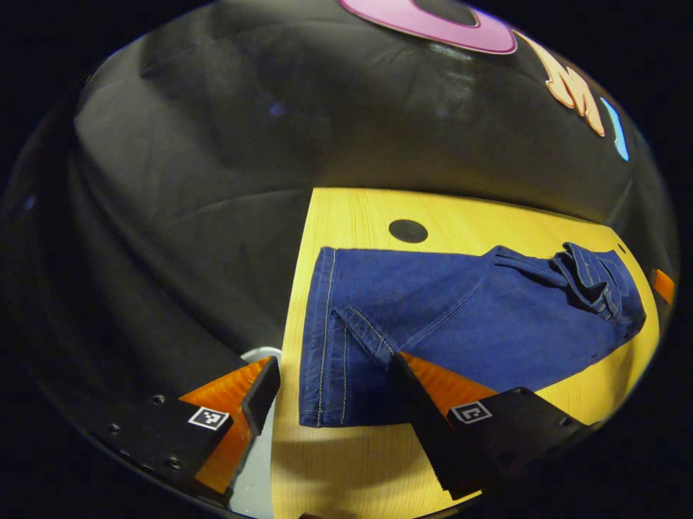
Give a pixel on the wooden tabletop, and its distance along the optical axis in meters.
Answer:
[369, 209], 0.319 meters

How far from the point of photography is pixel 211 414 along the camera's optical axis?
58mm

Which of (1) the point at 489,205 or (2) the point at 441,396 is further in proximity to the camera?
(1) the point at 489,205

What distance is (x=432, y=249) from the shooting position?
0.859 ft

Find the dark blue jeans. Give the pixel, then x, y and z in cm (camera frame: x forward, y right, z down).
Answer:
(448,316), at (17.2, 8.5, 5.3)

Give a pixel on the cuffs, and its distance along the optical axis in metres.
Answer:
(323, 339), 0.162 metres

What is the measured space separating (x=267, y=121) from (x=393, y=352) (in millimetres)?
330

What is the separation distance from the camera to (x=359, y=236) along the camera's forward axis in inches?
10.74

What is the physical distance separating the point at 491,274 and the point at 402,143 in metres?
0.237

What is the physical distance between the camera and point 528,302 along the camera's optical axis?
178 mm

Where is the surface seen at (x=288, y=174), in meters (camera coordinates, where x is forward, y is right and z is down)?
(0.318, -0.086, -0.146)

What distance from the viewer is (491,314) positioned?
173 millimetres

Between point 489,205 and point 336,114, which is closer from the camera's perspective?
point 336,114

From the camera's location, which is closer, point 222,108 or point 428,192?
point 222,108

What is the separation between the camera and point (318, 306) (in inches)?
7.38

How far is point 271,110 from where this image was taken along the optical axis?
0.765 feet

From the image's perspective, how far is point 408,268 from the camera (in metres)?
0.223

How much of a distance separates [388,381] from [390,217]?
23.7 centimetres

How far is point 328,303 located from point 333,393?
86mm

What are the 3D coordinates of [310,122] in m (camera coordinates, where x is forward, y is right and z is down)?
(0.259, -0.045, -0.210)

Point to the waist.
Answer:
(593, 277)
